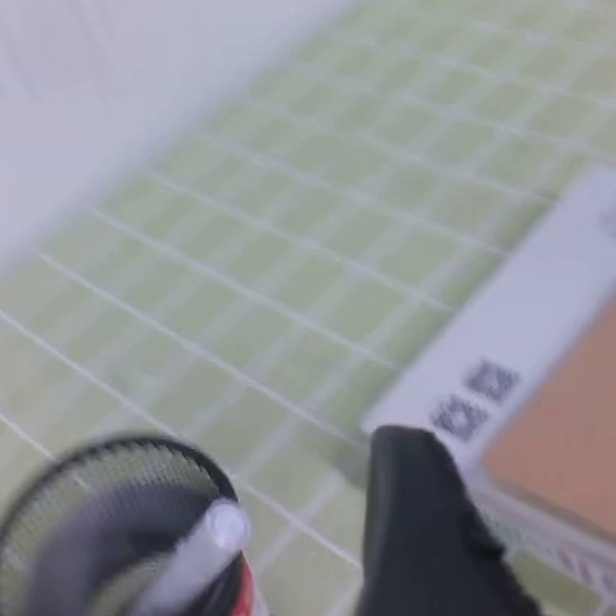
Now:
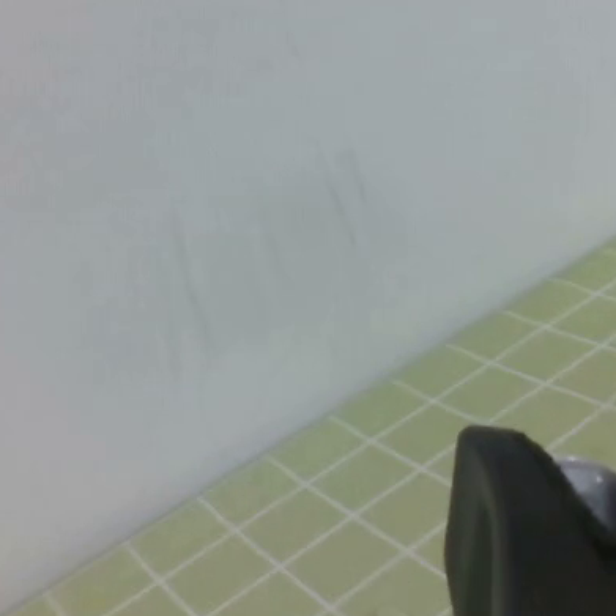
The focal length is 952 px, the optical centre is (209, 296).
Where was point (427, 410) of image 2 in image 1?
[176, 200]
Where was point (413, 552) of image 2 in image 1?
[157, 322]
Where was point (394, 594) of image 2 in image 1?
[139, 359]
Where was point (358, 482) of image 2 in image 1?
[115, 269]
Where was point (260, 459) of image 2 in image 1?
[33, 255]
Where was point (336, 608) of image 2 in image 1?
[93, 375]
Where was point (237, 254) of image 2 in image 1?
out of view
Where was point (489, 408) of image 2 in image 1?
[225, 195]
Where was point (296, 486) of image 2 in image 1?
[64, 276]
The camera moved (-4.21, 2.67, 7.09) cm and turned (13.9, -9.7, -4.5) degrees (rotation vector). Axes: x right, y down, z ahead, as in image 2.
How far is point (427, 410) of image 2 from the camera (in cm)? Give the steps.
Match in image 1: (176, 200)
Lens distortion: small
Without the rotation = (176, 200) rotated by (-13.9, 9.7, 4.5) degrees = (337, 437)
Parallax in x = 337 − 427 = -90 px
Pixels from centre = 337 − 209 = 128 px
Depth = (focal length × move right − pixels from centre × move ahead) ÷ parallax = (952 × (-4.21) − 128 × 7.09) ÷ (-90) = (-4007.92 − 907.52) ÷ (-90) = -4915.44 ÷ (-90) = 54.6 cm
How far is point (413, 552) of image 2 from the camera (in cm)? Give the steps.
Match in image 1: (157, 322)
Lens distortion: small
Without the rotation = (157, 322) rotated by (-13.9, 9.7, 4.5) degrees = (309, 563)
Parallax in x = 309 − 413 = -104 px
Pixels from centre = 309 − 209 = 100 px
Depth = (focal length × move right − pixels from centre × move ahead) ÷ parallax = (952 × (-4.21) − 100 × 7.09) ÷ (-104) = (-4007.92 − 709) ÷ (-104) = -4716.92 ÷ (-104) = 45.4 cm
